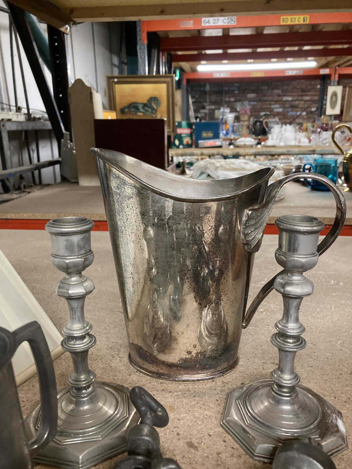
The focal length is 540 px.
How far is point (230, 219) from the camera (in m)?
0.531
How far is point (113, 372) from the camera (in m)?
0.596
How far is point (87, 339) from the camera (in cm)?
50.8
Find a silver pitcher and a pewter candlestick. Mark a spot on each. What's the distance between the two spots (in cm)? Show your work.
Silver pitcher: at (189, 261), depth: about 53.6 cm
Pewter candlestick: at (283, 393), depth: about 51.3 cm
Gap across the image: about 15.2 cm
Depth gap = 53.6 - 51.3 = 2.3 cm
Total distance = sqrt(gap across the image^2 + depth gap^2) = sqrt(15.2^2 + 2.3^2) = 15.4 cm
